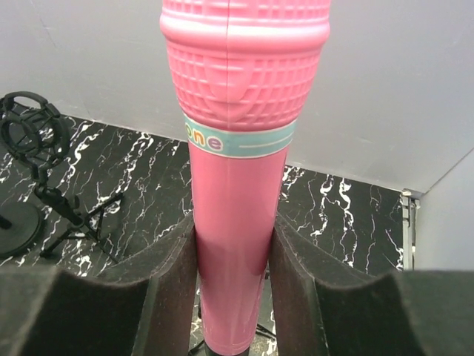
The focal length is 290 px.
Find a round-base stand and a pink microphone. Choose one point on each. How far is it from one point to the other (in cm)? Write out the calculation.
Round-base stand: pixel (22, 219), depth: about 56.7 cm
Pink microphone: pixel (244, 55), depth: about 6.6 cm
Gap across the image: about 43.9 cm
Depth gap = 56.7 - 6.6 = 50.1 cm
Total distance = sqrt(gap across the image^2 + depth gap^2) = sqrt(43.9^2 + 50.1^2) = 66.6 cm
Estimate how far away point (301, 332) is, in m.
0.069
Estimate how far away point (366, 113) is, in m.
0.494
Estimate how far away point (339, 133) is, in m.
0.549
